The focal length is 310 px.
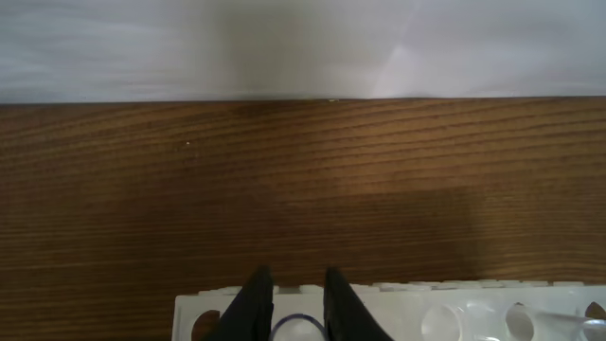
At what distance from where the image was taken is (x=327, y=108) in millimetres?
250

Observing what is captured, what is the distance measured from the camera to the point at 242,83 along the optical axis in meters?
0.240

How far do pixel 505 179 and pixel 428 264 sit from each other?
0.093 metres

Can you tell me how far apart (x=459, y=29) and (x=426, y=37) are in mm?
20

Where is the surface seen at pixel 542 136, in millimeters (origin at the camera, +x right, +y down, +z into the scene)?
(200, -28, 247)

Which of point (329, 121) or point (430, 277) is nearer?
point (430, 277)

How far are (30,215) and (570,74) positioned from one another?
0.417 m

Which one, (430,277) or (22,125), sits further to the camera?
(22,125)

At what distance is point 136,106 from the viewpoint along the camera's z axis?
0.813ft

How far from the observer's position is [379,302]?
0.115 meters

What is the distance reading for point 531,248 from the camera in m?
0.217

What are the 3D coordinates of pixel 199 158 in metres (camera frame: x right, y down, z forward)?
(-0.074, -0.010, 0.234)

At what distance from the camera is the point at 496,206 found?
22.7 cm

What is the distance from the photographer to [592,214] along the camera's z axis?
227 mm

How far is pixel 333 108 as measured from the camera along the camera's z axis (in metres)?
0.251

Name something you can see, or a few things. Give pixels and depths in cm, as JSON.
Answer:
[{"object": "test tube", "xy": [295, 326], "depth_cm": 11.2}]

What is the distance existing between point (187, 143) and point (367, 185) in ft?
0.466

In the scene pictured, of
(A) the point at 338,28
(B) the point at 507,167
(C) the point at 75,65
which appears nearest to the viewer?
(A) the point at 338,28
